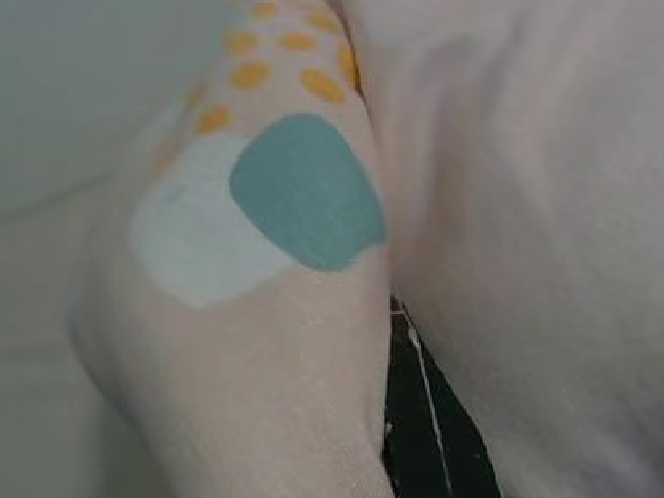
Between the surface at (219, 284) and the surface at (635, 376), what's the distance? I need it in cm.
5.0 centimeters
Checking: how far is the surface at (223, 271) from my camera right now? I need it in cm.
7.4 centimeters
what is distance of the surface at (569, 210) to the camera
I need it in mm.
92 millimeters
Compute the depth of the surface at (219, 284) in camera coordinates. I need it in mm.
73 millimeters
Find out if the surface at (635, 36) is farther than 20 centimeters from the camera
nope
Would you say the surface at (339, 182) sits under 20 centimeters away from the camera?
yep
